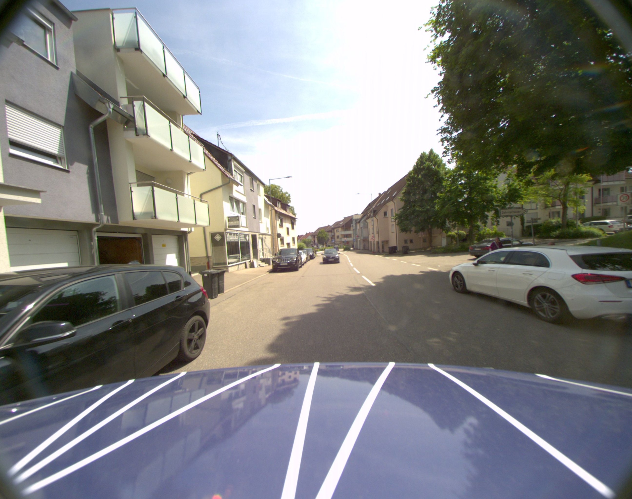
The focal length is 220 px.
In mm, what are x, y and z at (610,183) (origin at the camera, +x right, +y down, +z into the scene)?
(38904, -9038, 29408)

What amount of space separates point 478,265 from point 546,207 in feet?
123

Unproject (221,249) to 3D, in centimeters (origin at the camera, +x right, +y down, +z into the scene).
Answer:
(-746, -17, 1731)

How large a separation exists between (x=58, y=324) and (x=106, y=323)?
5.52ft

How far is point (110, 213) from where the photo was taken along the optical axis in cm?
729

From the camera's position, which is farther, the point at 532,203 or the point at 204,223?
the point at 532,203

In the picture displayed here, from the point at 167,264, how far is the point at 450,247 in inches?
1083

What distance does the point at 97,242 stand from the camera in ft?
24.6

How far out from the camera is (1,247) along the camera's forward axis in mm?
4483

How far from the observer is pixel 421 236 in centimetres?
3491

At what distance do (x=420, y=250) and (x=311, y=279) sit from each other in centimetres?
2582

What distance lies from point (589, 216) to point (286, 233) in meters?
42.6

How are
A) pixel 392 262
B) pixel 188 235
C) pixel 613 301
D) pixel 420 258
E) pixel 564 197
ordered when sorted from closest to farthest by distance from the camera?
pixel 613 301 < pixel 188 235 < pixel 392 262 < pixel 420 258 < pixel 564 197

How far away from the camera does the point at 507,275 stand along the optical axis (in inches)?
197

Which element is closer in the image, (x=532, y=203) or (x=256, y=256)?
(x=256, y=256)

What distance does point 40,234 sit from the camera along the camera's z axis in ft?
18.7

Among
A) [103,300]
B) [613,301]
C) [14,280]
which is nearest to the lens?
[103,300]

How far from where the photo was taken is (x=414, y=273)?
12.7 meters

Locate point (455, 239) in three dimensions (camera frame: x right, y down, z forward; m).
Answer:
(20.49, -1.90, 32.90)

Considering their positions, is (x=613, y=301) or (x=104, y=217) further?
(x=104, y=217)

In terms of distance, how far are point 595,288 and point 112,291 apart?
21.9 ft

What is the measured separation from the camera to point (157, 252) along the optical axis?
1021cm

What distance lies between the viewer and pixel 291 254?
17.3 meters
